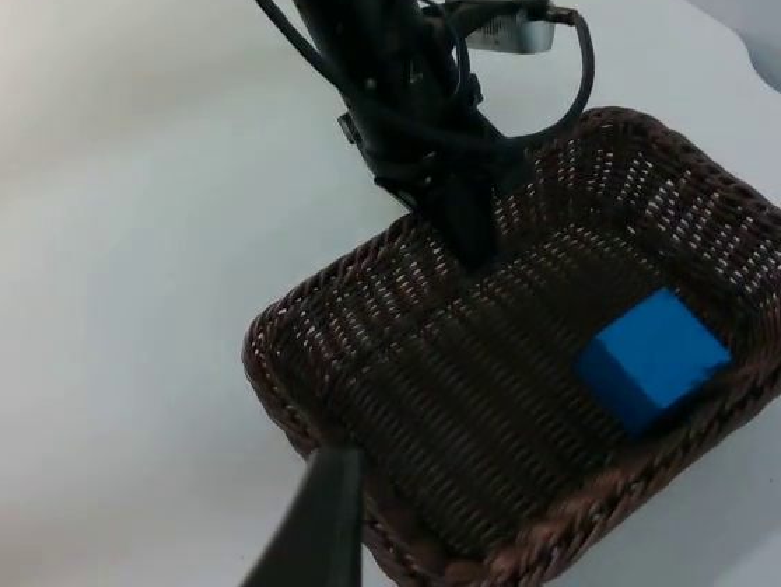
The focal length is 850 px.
**Question:** Exceeds 3 cm in width: the blue block at [654, 360]? Write 1 for yes and 0 for no.
**Answer:** 1

**Question:** Give me the direct distance from the blue block at [654, 360] to the basket at [307, 405]. In cm, please. Leave out the unit.
**Answer:** 18.2

